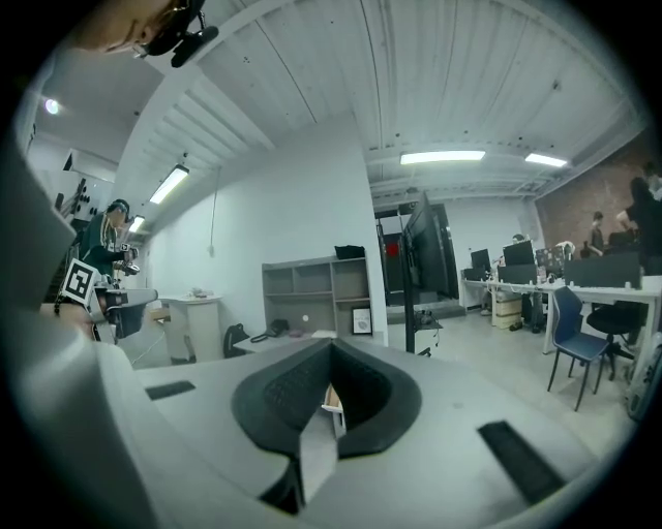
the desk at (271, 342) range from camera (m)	1.0
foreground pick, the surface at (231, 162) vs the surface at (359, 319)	surface at (359, 319)
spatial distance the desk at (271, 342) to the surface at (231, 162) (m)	2.4
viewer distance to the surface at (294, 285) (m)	1.2
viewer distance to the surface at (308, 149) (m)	1.4
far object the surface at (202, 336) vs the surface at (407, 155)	surface at (407, 155)
